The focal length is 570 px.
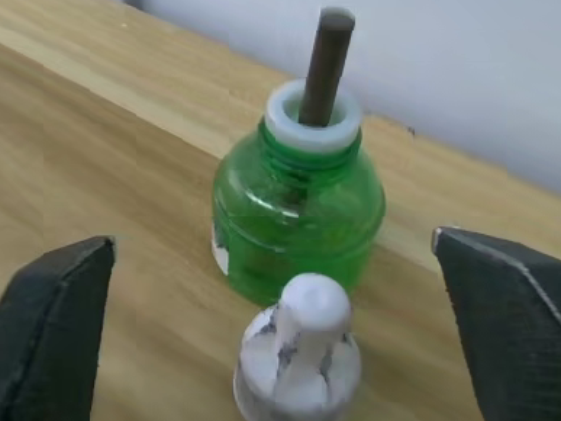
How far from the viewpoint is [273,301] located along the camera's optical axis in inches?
5.84

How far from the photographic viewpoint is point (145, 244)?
16.2 centimetres

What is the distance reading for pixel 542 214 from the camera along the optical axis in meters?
0.187

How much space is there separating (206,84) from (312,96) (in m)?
0.102

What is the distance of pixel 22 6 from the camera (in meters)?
0.237

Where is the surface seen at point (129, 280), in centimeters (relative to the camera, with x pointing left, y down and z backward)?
(4.2, 2.0, -15.4)

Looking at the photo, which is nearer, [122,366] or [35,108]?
[122,366]

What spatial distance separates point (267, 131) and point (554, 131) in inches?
5.32

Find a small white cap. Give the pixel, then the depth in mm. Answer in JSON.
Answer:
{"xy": [299, 365], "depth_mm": 114}

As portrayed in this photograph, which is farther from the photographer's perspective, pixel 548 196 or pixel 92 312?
pixel 548 196

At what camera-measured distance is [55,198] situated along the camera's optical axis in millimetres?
170

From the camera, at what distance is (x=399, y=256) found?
16.9cm

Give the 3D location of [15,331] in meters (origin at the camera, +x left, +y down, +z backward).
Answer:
(0.032, 0.015, -0.065)

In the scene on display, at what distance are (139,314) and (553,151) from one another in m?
0.162

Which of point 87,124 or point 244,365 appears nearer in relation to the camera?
point 244,365

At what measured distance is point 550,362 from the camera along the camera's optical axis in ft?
0.232

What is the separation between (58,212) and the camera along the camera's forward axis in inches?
6.54
